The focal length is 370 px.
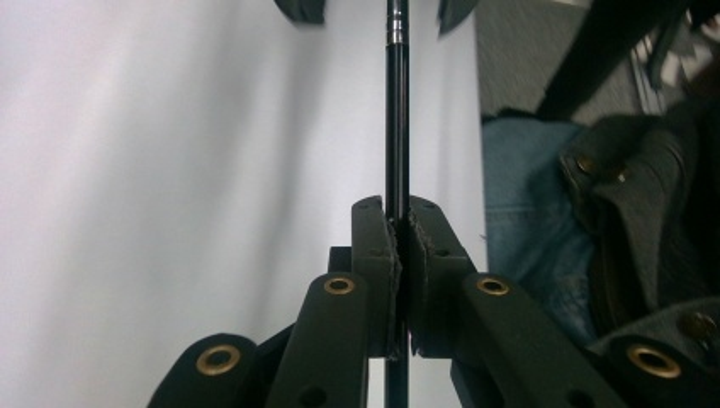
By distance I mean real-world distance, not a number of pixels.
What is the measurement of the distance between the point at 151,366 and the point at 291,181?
0.325 feet

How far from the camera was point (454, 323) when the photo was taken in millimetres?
75

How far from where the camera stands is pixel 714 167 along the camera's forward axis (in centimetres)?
22.1

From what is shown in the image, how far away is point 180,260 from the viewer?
0.16m

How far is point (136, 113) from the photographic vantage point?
0.610 feet

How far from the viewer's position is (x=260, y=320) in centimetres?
16.0

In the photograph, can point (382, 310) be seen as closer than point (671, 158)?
Yes

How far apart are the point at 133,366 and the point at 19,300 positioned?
5.5 cm

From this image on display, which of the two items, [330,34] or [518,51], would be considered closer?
[330,34]

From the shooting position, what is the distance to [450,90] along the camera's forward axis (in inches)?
8.52

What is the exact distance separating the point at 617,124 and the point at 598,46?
12.7 cm

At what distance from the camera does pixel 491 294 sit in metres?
0.07

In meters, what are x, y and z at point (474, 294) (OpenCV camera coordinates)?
(0.021, 0.017, 0.067)

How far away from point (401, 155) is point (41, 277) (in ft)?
0.53

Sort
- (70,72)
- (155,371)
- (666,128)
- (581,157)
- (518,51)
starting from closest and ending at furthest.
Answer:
(155,371), (70,72), (666,128), (581,157), (518,51)

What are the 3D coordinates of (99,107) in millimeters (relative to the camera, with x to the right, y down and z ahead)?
(-131, -48, 184)

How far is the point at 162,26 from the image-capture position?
8.12 inches

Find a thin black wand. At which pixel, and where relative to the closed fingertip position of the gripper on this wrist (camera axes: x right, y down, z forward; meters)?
(396, 128), offset (-0.001, -0.026, -0.015)
